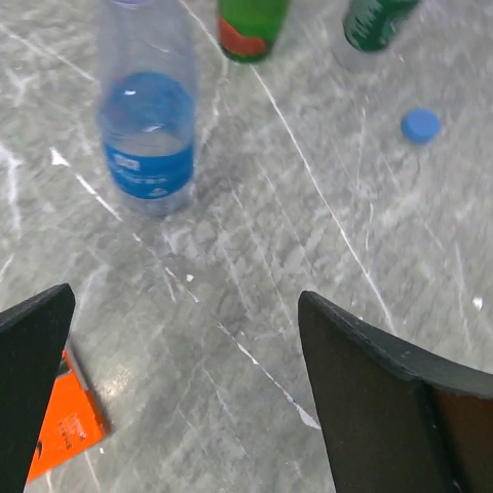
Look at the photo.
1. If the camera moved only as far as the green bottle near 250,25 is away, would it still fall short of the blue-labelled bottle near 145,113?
No
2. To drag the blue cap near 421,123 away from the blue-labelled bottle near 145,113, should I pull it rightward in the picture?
Yes
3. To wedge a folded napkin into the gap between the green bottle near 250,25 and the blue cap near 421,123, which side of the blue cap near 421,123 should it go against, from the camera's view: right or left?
Left
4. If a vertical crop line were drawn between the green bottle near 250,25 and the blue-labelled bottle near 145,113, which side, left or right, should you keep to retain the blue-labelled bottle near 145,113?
Left
